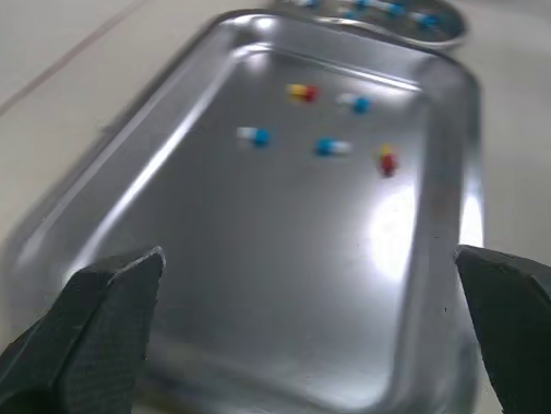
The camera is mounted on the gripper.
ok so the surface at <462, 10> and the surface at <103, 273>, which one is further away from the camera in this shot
The surface at <462, 10>
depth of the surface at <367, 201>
Approx. 25.5 centimetres
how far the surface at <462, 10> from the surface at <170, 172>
Approx. 36.4 centimetres
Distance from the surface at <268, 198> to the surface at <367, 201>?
Approx. 5.8 centimetres
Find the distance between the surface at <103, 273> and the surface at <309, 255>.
Approx. 15.9 centimetres
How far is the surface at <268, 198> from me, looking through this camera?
Approx. 25.0 centimetres
